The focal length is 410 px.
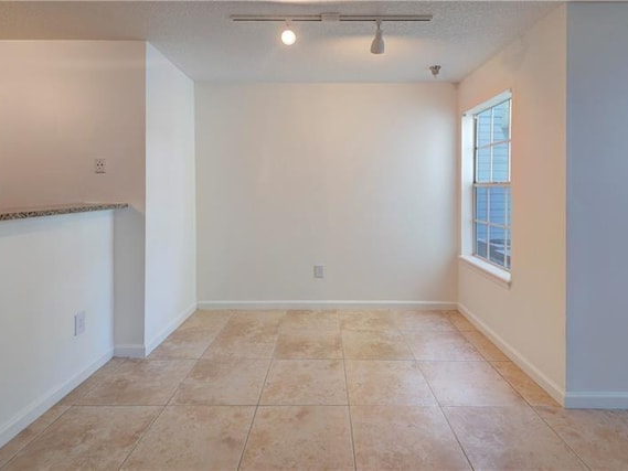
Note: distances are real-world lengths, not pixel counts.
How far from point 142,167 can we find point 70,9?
0.96m

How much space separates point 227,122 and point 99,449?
2886mm

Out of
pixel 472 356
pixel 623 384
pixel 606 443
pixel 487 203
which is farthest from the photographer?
pixel 487 203

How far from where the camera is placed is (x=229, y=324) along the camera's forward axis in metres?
3.54

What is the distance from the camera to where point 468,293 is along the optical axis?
365cm

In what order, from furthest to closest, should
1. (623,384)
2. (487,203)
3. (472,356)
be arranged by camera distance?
1. (487,203)
2. (472,356)
3. (623,384)

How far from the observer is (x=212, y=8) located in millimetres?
2300

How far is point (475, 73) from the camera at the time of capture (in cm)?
337

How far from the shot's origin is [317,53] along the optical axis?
3.01m

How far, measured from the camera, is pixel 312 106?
3848 millimetres

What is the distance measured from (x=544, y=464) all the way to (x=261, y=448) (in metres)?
1.19

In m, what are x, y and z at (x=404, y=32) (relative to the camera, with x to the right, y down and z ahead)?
(0.58, -1.31, 2.60)

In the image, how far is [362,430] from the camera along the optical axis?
1.91 meters

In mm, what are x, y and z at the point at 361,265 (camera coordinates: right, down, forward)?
(464, 290, 3944)

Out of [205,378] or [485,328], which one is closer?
[205,378]

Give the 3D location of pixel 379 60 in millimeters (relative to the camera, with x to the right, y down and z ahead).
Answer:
(508, -1365, 3149)

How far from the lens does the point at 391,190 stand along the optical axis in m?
3.88

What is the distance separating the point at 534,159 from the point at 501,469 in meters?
1.72

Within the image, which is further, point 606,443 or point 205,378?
point 205,378

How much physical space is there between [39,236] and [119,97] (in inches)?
46.2

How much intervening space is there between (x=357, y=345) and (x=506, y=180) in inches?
67.9

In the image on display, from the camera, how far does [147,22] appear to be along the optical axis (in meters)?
2.49

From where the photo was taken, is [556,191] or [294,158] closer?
[556,191]
